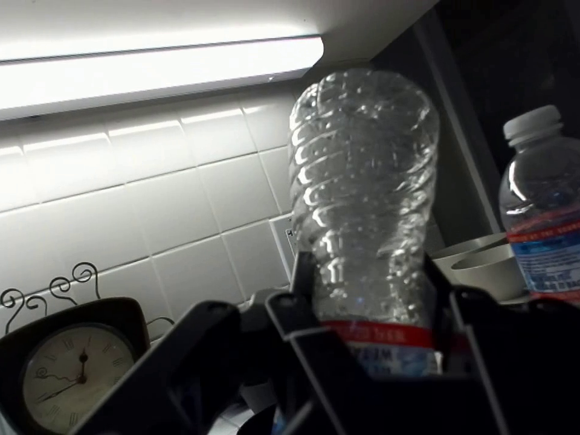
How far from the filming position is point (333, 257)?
0.140 metres

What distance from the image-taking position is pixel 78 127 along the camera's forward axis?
26.08 inches

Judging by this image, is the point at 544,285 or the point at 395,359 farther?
the point at 544,285

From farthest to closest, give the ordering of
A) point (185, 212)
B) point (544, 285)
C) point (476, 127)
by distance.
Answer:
point (476, 127) > point (185, 212) > point (544, 285)

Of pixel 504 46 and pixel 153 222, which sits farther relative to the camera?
pixel 504 46

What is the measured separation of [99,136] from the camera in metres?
0.674

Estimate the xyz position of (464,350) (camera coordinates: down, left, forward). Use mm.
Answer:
(32, -42, 109)

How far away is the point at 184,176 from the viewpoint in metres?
0.723

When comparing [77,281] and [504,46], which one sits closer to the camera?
[77,281]

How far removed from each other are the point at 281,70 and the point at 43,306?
548mm

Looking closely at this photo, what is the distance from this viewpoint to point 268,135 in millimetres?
832

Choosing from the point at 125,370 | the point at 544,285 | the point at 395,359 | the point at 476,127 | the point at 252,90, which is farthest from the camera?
the point at 476,127

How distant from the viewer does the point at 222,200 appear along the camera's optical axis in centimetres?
74.4

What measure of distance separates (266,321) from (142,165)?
0.623 meters

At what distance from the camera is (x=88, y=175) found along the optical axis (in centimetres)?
64.8

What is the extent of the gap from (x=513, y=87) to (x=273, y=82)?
0.836 m

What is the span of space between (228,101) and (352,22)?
26.8 cm

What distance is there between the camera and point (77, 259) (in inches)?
23.89

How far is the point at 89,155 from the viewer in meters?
0.658

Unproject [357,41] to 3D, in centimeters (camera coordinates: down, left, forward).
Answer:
(-36.1, -13.9, 91.8)

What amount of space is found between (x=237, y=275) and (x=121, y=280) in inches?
7.07

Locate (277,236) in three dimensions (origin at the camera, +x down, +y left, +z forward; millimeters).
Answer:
(34, 23, 776)

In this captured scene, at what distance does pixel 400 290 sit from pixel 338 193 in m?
0.036
